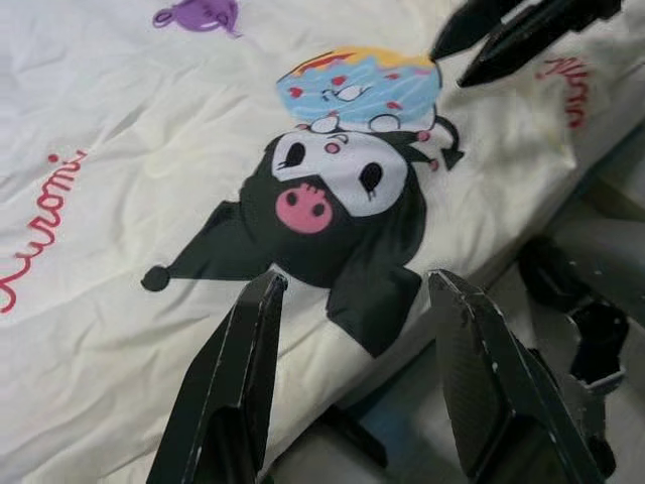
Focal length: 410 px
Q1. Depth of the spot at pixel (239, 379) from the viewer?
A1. 2.8 inches

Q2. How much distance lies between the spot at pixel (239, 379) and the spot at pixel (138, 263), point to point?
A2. 10.3 inches

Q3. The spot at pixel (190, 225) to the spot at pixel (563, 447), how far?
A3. 11.6 inches

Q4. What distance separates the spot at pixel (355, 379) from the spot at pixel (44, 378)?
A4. 8.0 inches

